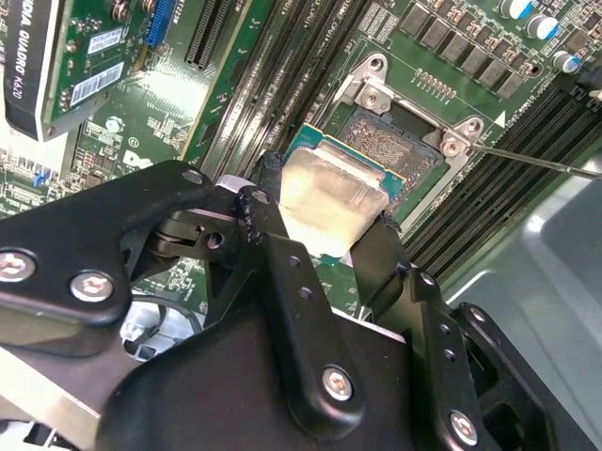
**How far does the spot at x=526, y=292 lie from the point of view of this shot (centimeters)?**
18.8

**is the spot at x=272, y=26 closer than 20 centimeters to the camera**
Yes.

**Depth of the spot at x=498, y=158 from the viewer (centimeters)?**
18.1

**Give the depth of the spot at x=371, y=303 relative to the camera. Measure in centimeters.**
13.1

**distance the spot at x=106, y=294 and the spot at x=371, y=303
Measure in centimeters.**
9.2

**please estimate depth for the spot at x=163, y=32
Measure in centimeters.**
15.1

